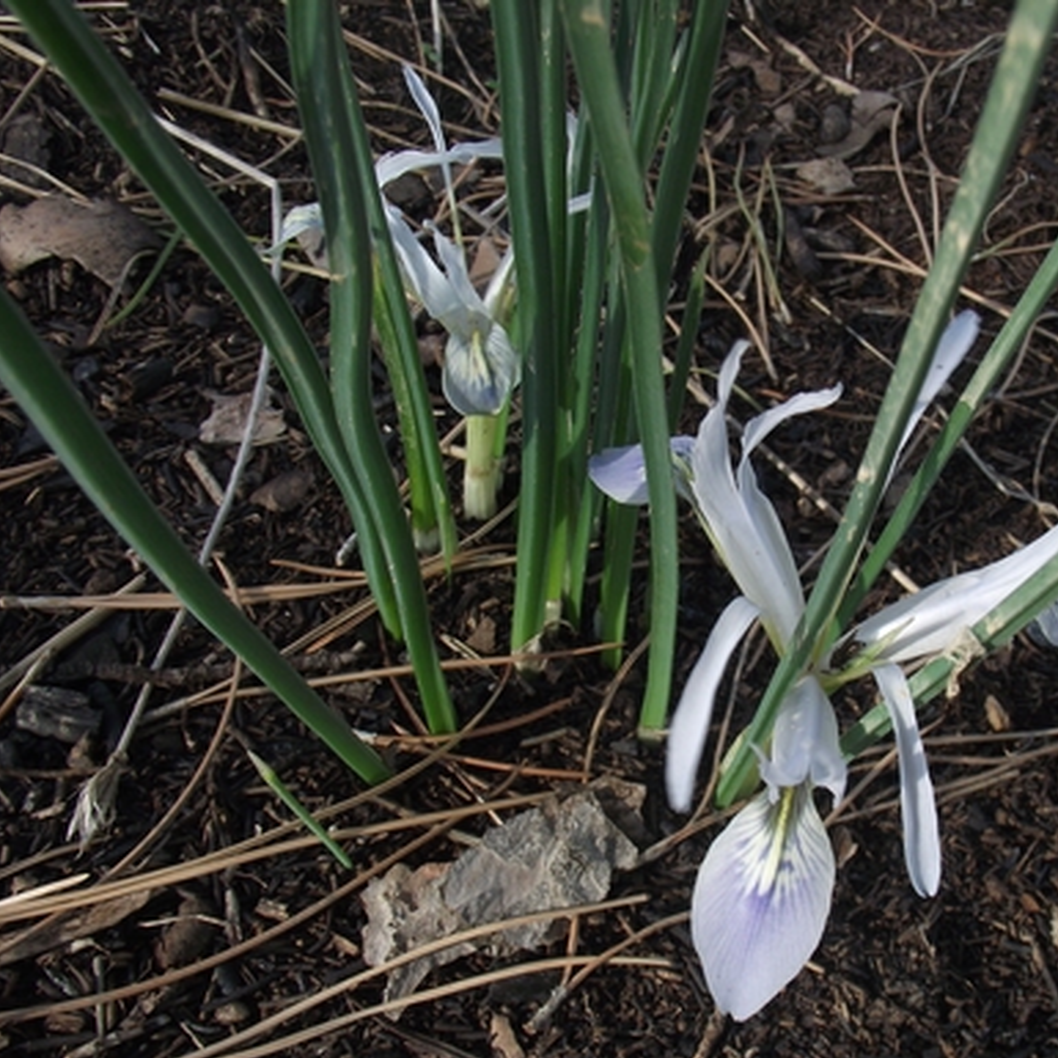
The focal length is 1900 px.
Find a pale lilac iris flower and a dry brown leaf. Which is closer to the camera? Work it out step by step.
Pale lilac iris flower: pixel (806, 743), depth ~ 19.9 cm
Dry brown leaf: pixel (70, 237), depth ~ 27.8 cm
Comparison: 19.9 < 27.8
Answer: pale lilac iris flower
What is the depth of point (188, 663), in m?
0.244
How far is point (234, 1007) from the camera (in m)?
0.220
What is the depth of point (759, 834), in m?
0.208
